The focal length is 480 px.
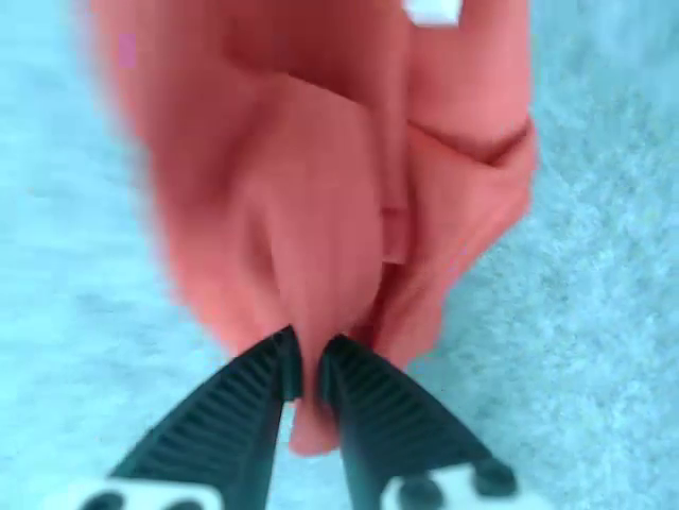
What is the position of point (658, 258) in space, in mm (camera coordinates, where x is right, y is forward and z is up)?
(125, 187, -1)

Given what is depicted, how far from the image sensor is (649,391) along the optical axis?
201 mm

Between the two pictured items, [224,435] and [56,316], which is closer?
[224,435]

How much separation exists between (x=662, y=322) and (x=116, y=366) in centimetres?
23.2

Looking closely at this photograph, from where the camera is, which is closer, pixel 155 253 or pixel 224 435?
pixel 224 435

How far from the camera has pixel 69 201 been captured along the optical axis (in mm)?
196

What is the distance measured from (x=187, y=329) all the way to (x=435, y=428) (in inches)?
5.66

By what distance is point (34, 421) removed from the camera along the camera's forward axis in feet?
0.73

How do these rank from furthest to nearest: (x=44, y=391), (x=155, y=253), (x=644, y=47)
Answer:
(x=44, y=391), (x=155, y=253), (x=644, y=47)

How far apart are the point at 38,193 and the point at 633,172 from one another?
233 mm

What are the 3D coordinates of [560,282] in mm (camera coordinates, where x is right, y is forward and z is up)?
(89, 192, -10)

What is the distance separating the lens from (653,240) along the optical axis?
186mm

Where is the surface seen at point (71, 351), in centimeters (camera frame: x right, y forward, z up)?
(-11.8, 21.3, -4.2)

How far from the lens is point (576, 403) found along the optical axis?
20.4cm

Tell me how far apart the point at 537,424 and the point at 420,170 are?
128 mm

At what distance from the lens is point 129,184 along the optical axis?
0.19 m

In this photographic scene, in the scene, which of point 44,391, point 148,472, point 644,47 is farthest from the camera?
point 44,391

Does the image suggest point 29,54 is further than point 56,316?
No

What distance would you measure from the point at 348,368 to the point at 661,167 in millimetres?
147

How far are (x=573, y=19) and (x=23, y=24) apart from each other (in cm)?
19.9

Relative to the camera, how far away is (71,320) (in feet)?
0.69

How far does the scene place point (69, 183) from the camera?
0.19 m

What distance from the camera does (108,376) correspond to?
21.5 centimetres
